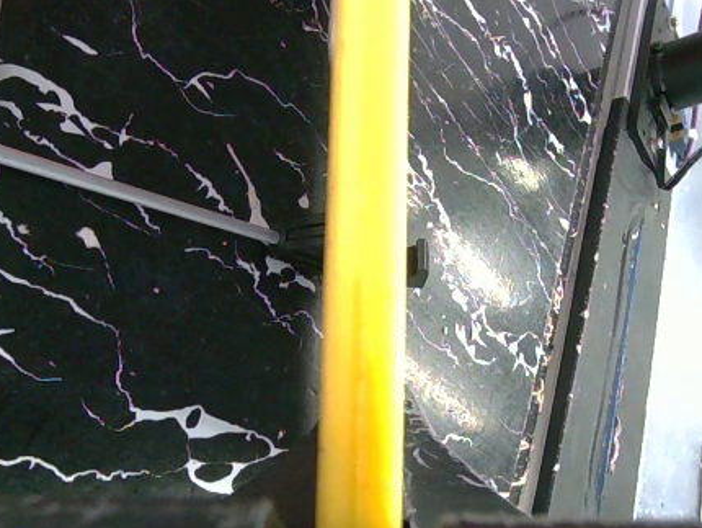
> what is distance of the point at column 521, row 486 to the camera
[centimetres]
It's about 35.5 centimetres away.
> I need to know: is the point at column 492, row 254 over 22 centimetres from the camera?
Yes
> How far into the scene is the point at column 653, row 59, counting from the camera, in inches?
Approximately 22.9 inches.
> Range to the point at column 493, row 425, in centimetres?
That's 33.8 centimetres.
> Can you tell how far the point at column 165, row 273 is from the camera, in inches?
It's 8.4 inches away.
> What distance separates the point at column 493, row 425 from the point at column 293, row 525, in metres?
Looks like 0.281 metres.
